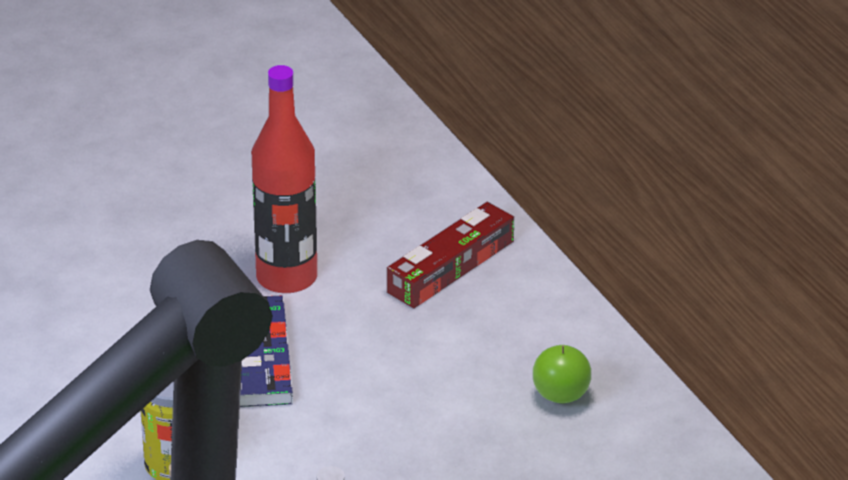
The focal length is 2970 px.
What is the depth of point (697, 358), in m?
4.811
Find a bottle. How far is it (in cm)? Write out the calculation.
Pixel: (284, 193)
Edges: (252, 180), (315, 177)
Apparent size = sqrt((315 - 252)**2 + (180 - 177)**2) = 63 px
Actual size ~ 7.5 cm
Distance = focal length * actual size / apparent size = 2970 * 7.5 / 63 = 353.6 cm
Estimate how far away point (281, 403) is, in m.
3.457
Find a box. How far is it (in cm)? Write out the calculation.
Pixel: (450, 254)
Edges: (437, 234), (464, 274)
Apparent size = sqrt((464 - 437)**2 + (274 - 234)**2) = 48 px
Actual size ~ 5.9 cm
Distance = focal length * actual size / apparent size = 2970 * 5.9 / 48 = 365.1 cm
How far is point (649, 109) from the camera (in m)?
5.361
